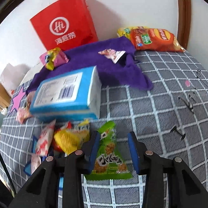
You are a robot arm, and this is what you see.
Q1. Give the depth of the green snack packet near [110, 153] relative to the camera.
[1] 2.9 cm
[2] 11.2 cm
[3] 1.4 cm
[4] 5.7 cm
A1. [2]

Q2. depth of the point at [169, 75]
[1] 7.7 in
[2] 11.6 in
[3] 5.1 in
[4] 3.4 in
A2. [1]

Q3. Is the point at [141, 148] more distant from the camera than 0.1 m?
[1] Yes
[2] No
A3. [2]

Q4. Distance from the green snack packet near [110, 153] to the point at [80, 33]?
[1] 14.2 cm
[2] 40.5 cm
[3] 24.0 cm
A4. [2]

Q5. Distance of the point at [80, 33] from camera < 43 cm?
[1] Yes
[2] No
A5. [1]

